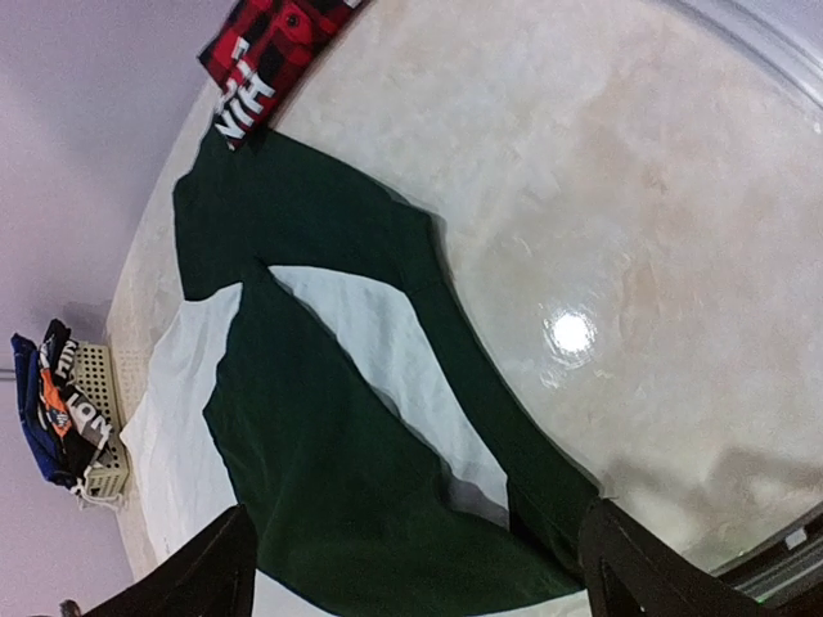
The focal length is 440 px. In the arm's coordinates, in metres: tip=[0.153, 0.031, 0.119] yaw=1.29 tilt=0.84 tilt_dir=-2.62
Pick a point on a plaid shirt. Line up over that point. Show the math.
Plaid shirt: pixel (266, 44)
Spot straight below the gripper: (577, 442)
Offset right in the image ≈ -0.224 m
Offset up in the image ≈ 0.312 m
Image right, in the arm's axes = (cos(yaw), sin(yaw)) = (cos(1.29), sin(1.29)) = (0.277, 0.961)
Image up, in the arm's axes = (-sin(yaw), cos(yaw)) = (-0.961, 0.277)
Move = offset right · image right + offset up · image up = -0.224 · (0.277, 0.961) + 0.312 · (-0.961, 0.277) = (-0.362, -0.129) m
Target = tip + move = (0.153, 0.031) + (-0.362, -0.129) = (-0.209, -0.098) m
Distance to move = √((-0.362)² + (-0.129)²) = 0.384 m
Lined up already (within 0.02 m)? 0.384 ≥ 0.02, so no
